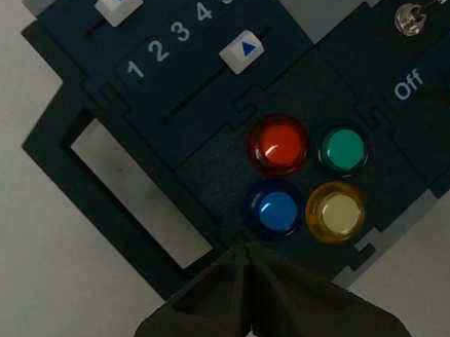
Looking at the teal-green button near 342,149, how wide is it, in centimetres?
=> I'd say 2.4 centimetres.
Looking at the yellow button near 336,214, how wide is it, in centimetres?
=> I'd say 3.0 centimetres.
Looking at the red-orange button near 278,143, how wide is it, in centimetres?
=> I'd say 3.0 centimetres.
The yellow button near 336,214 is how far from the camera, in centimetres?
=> It's about 22.6 centimetres away.
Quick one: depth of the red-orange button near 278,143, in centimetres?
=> I'd say 22.0 centimetres.
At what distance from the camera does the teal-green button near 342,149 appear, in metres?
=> 0.225 metres or so.
